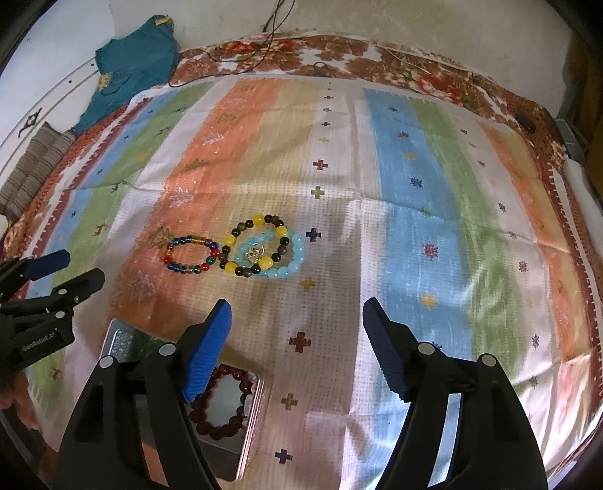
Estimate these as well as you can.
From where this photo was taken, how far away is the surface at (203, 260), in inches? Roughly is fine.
10 inches.
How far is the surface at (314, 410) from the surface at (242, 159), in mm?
Just about 327 millimetres.
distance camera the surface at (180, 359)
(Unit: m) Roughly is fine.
0.07 metres from the camera.
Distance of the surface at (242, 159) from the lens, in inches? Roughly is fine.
It's 13 inches away.
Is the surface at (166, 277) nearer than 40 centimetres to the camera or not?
yes
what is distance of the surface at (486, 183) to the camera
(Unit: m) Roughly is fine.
0.31 metres or so.
